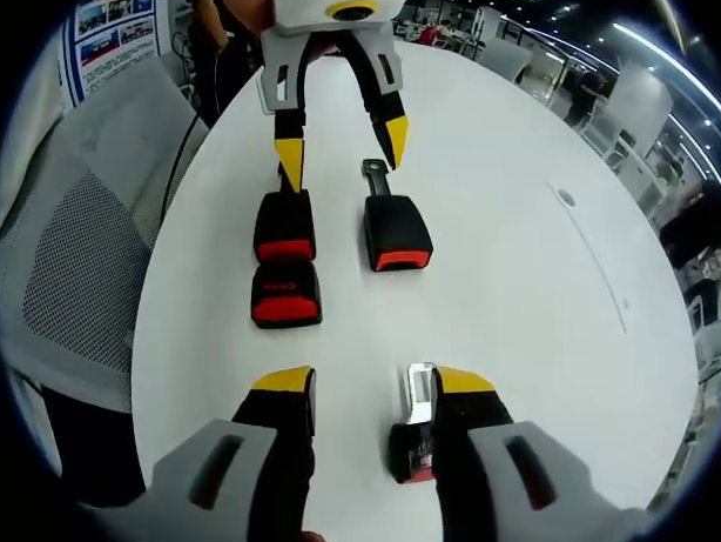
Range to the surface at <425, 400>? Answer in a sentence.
The range from the camera to the surface at <425, 400> is 0.159 m.
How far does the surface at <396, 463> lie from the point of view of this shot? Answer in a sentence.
The distance from the camera to the surface at <396, 463> comes out to 0.127 m.
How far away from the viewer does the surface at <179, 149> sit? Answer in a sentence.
The surface at <179, 149> sits 0.278 m from the camera.
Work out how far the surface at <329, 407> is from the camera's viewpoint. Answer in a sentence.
In this image, the depth of the surface at <329, 407> is roughly 0.155 m.
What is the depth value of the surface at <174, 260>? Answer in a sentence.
Judging by eye, the surface at <174, 260> is 0.201 m from the camera.
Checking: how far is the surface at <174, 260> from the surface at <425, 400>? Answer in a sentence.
The estimated distance from the surface at <425, 400> to the surface at <174, 260> is 0.259 m.
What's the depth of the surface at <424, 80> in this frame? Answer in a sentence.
The range from the camera to the surface at <424, 80> is 0.552 m.
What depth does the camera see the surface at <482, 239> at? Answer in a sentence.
The surface at <482, 239> is at a depth of 0.247 m.
